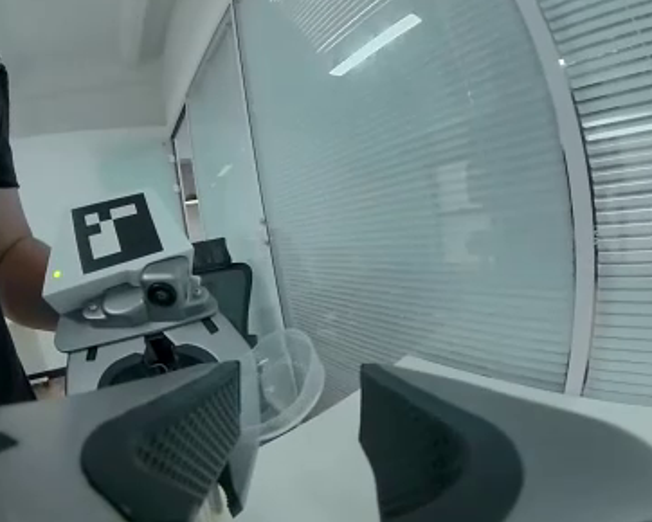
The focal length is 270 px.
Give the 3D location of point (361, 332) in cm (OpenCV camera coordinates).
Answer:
(11.3, 22.9, 87.2)

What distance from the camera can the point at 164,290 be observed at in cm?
14.4

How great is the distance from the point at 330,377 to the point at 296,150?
892 millimetres

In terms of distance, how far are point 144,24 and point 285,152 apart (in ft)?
8.199

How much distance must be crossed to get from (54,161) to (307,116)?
2.907 metres

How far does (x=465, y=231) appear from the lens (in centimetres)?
54.3

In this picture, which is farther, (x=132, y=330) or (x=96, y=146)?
(x=96, y=146)

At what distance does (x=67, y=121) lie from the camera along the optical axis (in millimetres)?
1876

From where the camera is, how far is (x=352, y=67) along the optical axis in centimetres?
63.3

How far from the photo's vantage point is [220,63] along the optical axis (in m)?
1.247

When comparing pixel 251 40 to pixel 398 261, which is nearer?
pixel 398 261

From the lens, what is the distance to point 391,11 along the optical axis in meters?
0.493

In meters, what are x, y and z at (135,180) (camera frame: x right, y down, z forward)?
(-1.945, -0.782, 2.325)

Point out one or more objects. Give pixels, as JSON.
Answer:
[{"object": "lid", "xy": [290, 378]}]

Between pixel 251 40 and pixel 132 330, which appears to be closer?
pixel 132 330

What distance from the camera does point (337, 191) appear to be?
80.3 cm

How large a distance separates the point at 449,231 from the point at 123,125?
125.42 inches

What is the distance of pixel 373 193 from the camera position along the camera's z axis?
2.304 feet
